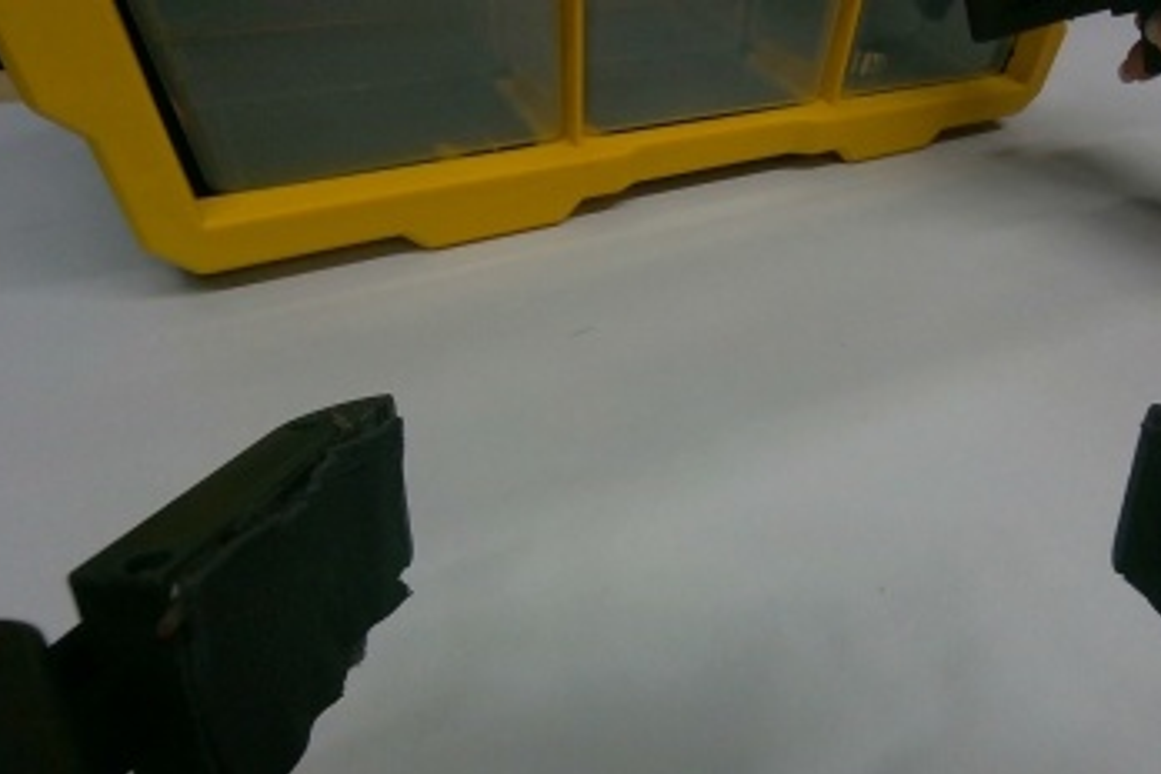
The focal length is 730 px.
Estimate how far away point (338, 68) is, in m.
0.210
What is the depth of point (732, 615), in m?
0.162
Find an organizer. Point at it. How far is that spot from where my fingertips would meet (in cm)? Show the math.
Where the fingertips would meet: pixel (755, 449), depth ≈ 11.4 cm
Organizer: pixel (301, 125), depth ≈ 21.5 cm
Ahead = object depth − fingertip depth = 21.5 − 11.4 = 10.1 cm
Right of the fingertips ≈ -12.7 cm
Down from the fingertips ≈ -9.0 cm
Total distance = √(ahead² + right² + down²) = √(10.1² + (-12.7)² + (-9.0)²) = 18.6 cm
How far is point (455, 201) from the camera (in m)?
0.241
